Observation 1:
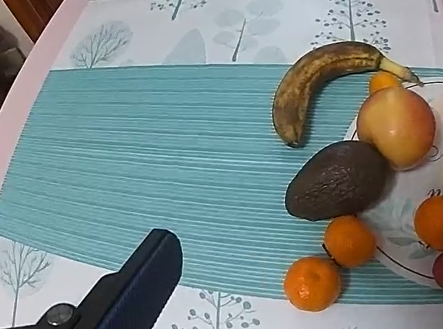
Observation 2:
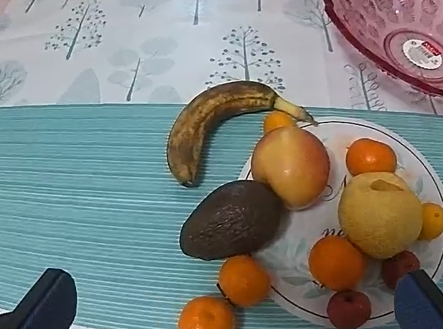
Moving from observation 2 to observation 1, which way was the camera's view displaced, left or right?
left
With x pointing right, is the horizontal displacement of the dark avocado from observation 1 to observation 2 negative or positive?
negative
